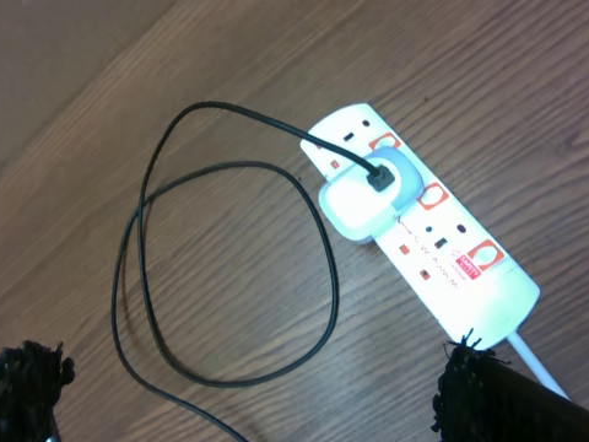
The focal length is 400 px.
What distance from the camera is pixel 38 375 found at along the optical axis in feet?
0.261

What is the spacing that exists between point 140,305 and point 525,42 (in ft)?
1.339

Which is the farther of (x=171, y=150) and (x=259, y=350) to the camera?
(x=171, y=150)

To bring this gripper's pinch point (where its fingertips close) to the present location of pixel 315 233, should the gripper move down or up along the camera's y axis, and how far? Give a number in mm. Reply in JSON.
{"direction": "up", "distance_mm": 23}

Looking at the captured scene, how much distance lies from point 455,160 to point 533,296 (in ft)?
0.374

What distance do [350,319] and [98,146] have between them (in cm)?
34.1

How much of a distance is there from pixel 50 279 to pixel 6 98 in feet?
0.712

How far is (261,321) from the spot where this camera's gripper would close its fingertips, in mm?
261

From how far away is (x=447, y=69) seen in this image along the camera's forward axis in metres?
0.343

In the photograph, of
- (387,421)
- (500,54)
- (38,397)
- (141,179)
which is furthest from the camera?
(141,179)

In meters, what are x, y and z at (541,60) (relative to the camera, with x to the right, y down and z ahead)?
(0.188, -0.123, 0.322)

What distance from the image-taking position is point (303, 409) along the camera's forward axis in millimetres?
325

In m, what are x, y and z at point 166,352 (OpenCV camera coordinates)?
(-0.121, 0.124, 0.364)

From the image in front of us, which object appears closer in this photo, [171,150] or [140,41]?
[171,150]

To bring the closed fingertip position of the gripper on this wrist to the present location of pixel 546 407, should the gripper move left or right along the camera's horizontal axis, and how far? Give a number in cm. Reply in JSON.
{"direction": "right", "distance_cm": 5.1}

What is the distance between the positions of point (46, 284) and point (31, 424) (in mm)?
423

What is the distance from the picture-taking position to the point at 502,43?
0.333 meters

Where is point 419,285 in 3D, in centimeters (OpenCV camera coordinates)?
(8.8, 4.6, 29.5)

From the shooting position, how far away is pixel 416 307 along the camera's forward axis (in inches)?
12.42

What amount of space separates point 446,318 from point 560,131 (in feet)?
0.530

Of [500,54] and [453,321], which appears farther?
[500,54]

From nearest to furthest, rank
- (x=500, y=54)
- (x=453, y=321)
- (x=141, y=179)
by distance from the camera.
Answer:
(x=453, y=321) < (x=500, y=54) < (x=141, y=179)

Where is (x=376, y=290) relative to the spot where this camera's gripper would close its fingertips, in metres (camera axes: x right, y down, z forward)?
(0.074, 0.021, 0.232)

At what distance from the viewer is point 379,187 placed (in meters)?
0.275

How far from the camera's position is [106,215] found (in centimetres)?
42.2

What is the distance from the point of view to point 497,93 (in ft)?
1.074

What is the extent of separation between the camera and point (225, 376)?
1.146 feet
